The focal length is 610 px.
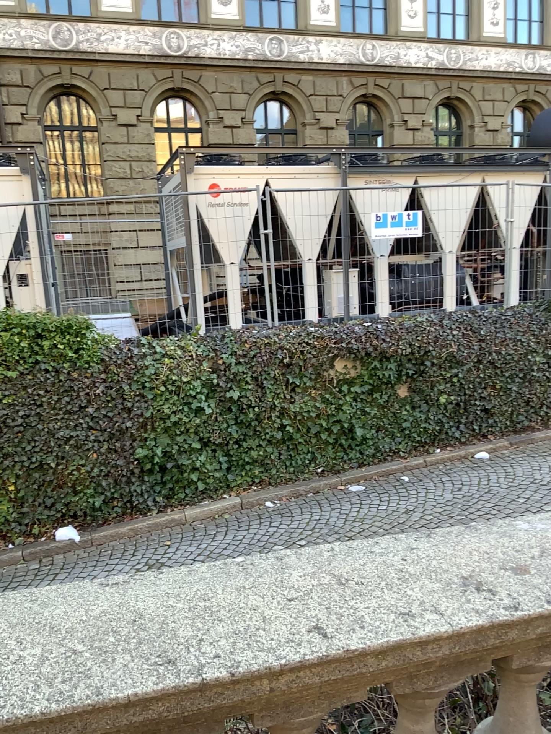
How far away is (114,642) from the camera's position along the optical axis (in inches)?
35.6

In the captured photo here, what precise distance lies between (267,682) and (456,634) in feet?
1.04

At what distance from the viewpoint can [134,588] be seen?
105 cm

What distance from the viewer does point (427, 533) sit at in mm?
1267

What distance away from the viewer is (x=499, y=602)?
3.36 ft

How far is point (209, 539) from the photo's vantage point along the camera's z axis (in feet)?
4.22

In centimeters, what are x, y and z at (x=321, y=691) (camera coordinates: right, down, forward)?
(8, 55, 101)

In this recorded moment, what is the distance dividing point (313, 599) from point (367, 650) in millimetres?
120

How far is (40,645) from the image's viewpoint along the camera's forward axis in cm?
89

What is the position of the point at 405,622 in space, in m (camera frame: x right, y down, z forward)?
(0.21, 0.42, 0.97)

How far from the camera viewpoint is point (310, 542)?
1.25 m

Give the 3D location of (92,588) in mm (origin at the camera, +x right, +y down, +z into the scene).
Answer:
(-315, 396, 1051)

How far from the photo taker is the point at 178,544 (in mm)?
1260

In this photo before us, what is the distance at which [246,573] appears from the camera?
1.10m
